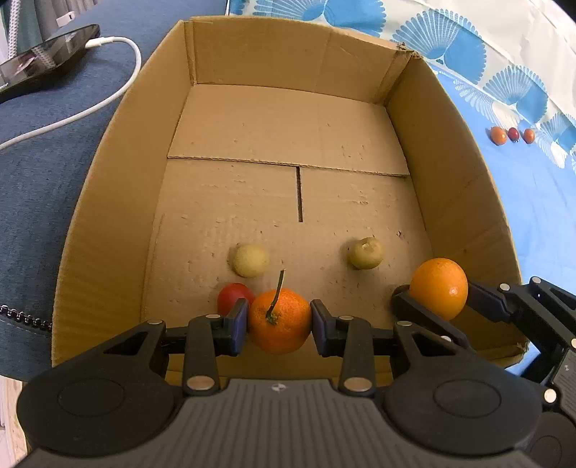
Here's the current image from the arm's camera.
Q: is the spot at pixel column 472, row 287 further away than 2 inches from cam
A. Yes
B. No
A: A
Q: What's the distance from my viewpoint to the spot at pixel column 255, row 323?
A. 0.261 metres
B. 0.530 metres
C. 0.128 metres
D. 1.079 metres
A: C
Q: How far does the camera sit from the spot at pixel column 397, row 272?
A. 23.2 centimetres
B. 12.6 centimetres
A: A
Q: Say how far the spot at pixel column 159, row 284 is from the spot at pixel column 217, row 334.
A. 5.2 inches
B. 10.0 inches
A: A
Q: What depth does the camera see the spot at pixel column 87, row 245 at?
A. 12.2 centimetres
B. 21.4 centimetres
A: A
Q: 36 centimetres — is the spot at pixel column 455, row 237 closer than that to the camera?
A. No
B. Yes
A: B
